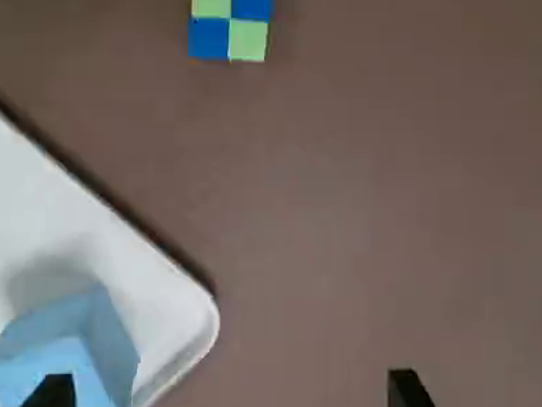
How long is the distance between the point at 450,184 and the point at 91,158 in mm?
216

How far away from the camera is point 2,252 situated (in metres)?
0.313

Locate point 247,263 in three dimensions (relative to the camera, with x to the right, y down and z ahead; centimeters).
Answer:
(-1.5, 3.7, 33.3)

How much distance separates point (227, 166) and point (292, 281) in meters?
0.086

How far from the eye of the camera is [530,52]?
12.03 inches

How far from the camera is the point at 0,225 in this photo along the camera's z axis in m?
0.308

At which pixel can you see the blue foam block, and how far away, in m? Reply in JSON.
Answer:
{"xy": [67, 361], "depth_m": 0.279}

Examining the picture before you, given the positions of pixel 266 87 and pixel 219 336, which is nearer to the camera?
pixel 266 87

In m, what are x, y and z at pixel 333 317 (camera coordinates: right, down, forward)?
(0.041, 0.074, 0.351)

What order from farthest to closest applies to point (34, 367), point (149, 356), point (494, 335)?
point (494, 335) > point (149, 356) > point (34, 367)

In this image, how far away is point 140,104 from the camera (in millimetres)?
295

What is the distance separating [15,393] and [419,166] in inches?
10.24

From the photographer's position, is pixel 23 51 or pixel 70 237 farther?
pixel 70 237

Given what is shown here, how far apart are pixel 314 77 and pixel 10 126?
171 mm

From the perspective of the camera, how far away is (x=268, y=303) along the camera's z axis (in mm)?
343

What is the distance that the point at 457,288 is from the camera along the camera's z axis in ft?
1.156

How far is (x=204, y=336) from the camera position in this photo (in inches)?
13.33

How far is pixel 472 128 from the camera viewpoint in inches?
12.49
